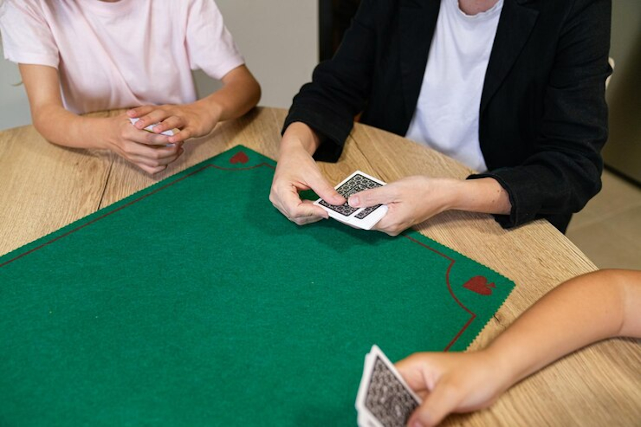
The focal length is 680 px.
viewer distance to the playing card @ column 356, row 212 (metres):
0.738
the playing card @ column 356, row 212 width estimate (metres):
0.060
